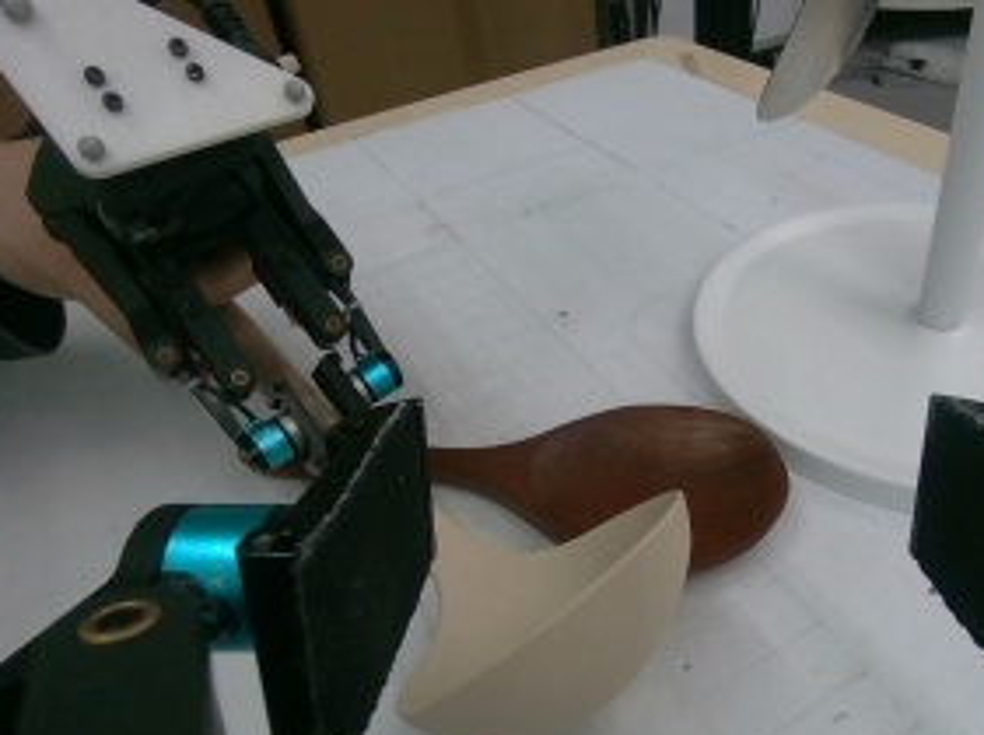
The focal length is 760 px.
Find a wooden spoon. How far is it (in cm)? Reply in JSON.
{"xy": [576, 474], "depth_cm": 27.2}
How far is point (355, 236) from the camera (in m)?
0.451
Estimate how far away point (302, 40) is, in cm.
165.3
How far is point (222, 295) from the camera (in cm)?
29.4
